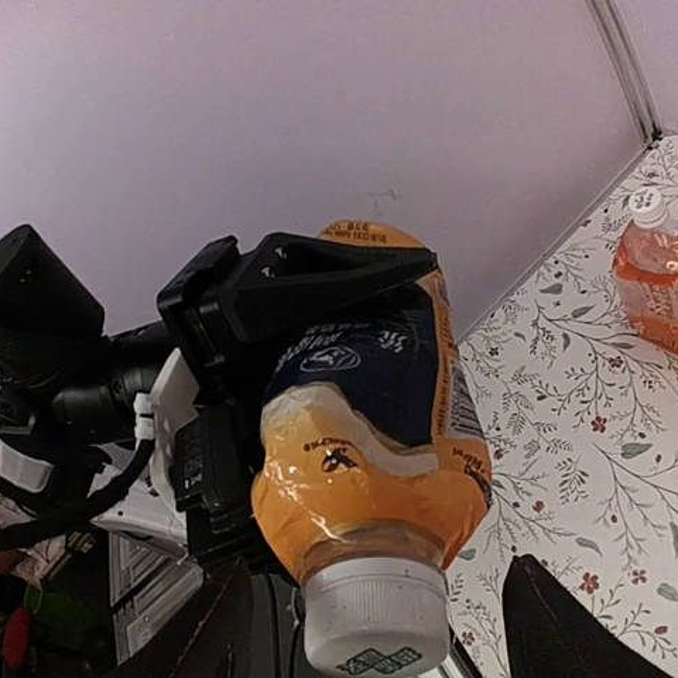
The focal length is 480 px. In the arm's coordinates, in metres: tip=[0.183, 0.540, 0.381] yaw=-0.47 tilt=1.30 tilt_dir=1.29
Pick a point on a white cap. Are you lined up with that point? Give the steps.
White cap: pixel (376, 610)
Where the gripper would land if lowered vertically: (376, 582)
Gap right in the picture ≈ 0.006 m
Gap up in the picture ≈ -0.009 m
Picture right, in the arm's axes = (cos(yaw), sin(yaw)) = (cos(-0.47), sin(-0.47)) = (0.892, -0.453)
Picture up, in the arm's axes = (-sin(yaw), cos(yaw)) = (0.453, 0.892)
Move = gap right · picture right + gap up · picture up = 0.006 · (0.892, -0.453) + (-0.009) · (0.453, 0.892) = (0.001, -0.011) m
Goal = tip + move = (0.183, 0.540) + (0.001, -0.011) = (0.184, 0.529) m
Length of the move = √(0.001² + (-0.011)²) = 0.011 m
Lined up (within 0.02 m)? 0.011 < 0.02, so yes
